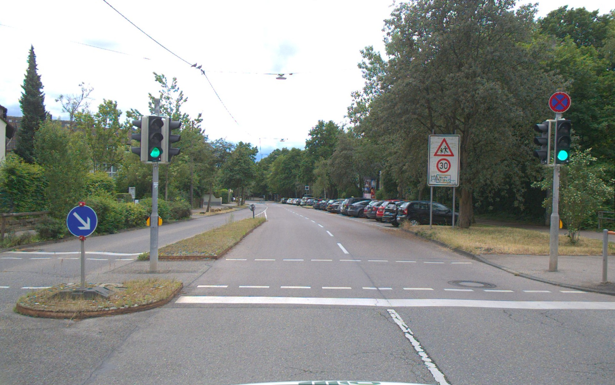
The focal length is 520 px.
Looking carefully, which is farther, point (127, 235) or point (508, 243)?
point (127, 235)

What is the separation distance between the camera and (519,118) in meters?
21.6

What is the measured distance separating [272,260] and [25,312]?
636 centimetres

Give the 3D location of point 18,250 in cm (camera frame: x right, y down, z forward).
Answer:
(-808, 160, 1420)

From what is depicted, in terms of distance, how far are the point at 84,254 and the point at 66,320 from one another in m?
7.52

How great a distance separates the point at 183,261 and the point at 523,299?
7.57 meters

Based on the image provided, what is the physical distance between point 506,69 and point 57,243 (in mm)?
18976

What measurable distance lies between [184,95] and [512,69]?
66.2 feet

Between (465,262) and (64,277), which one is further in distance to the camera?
(465,262)

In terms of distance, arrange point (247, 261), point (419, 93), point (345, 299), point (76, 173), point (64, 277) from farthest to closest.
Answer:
point (419, 93), point (76, 173), point (247, 261), point (64, 277), point (345, 299)

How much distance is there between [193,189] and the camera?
55.4 meters

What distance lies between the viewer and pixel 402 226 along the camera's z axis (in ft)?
82.1

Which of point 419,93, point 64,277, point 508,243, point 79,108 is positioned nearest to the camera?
point 64,277

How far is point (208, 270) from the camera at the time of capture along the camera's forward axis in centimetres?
1074

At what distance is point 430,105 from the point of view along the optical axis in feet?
80.5

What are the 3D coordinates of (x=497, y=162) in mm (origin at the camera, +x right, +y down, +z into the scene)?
(6906, -950, 19286)

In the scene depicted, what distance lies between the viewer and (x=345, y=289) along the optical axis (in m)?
8.59

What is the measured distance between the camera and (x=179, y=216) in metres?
32.9

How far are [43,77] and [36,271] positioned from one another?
55.4m

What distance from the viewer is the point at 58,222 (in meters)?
16.7

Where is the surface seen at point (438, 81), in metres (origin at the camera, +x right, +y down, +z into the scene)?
(4.88, -3.97, 20.02)

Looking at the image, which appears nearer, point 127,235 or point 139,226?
point 127,235

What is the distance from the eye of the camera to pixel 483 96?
58.0 ft
